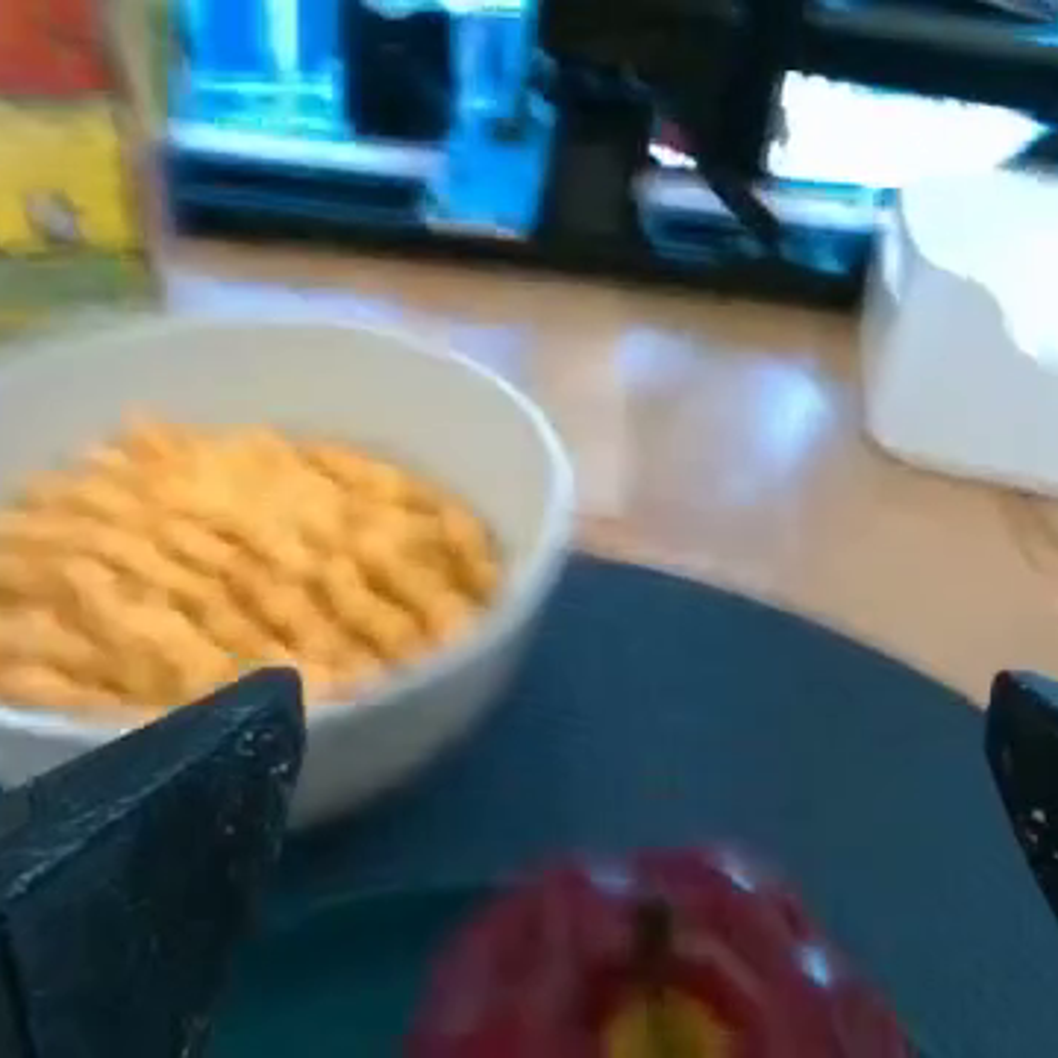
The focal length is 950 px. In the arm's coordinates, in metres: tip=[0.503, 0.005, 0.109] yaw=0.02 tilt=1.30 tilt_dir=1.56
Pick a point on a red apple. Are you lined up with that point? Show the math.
Red apple: at (650, 956)
Going straight down, the gripper lands: below the image
Error right in the image ≈ 0.004 m
Error up in the image ≈ -0.016 m, after correcting for the viewing angle (in raw pixels, the point is above the landing spot)
Image right, in the arm's axes = (cos(yaw), sin(yaw)) = (cos(0.02), sin(0.02)) = (1.000, 0.020)
Image up, in the arm's axes = (-sin(yaw), cos(yaw)) = (-0.020, 1.000)
Move = error right × image right + error up × image up = 0.004 × (1.000, 0.020) + (-0.016) × (-0.020, 1.000) = (0.004, -0.016) m
New position = tip + move = (0.503, 0.005) + (0.004, -0.016) = (0.507, -0.011) m
Distance to move = √(0.004² + (-0.016)²) = 0.016 m
Lined up (within 0.02 m)? 0.016 < 0.02, so yes
